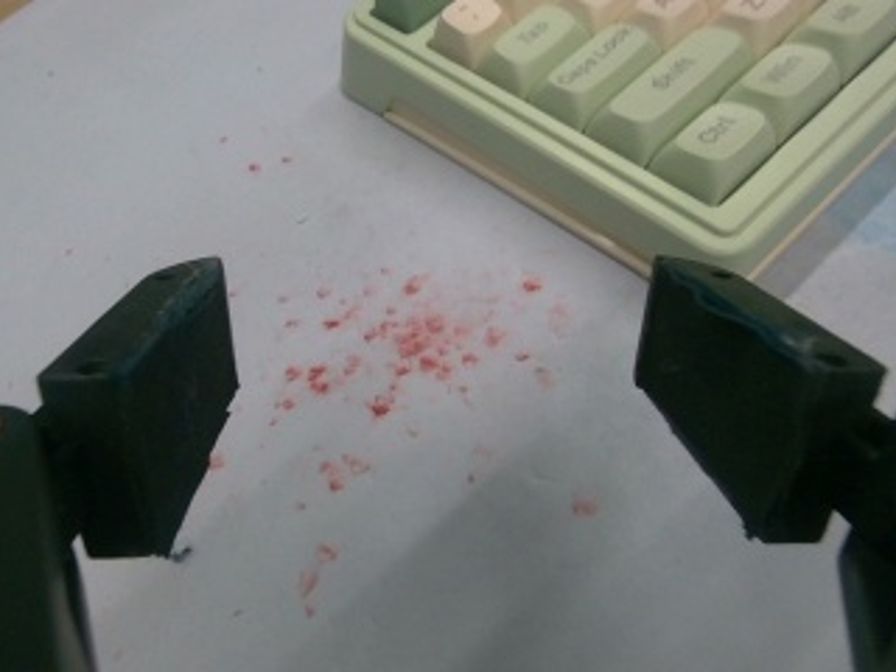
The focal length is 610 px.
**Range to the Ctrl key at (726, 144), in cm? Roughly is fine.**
It's about 13 cm away.

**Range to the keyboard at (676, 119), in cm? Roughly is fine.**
It's about 14 cm away.

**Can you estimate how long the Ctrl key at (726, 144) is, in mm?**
I'd guess 23 mm.

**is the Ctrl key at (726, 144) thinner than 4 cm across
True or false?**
true

